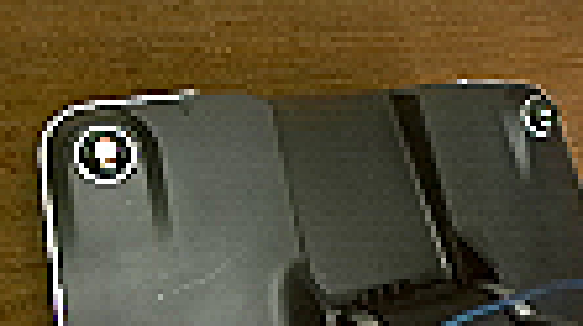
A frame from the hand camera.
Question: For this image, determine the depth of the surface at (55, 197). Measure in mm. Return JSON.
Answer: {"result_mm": 417}

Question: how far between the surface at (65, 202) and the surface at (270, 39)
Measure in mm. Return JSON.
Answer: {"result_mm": 352}

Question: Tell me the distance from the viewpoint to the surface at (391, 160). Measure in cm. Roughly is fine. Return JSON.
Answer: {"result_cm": 58}

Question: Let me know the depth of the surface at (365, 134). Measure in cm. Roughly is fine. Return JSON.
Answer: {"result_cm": 59}

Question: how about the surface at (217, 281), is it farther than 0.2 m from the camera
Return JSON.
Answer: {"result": true}

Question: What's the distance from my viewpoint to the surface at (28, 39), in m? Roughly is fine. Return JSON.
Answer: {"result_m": 0.55}

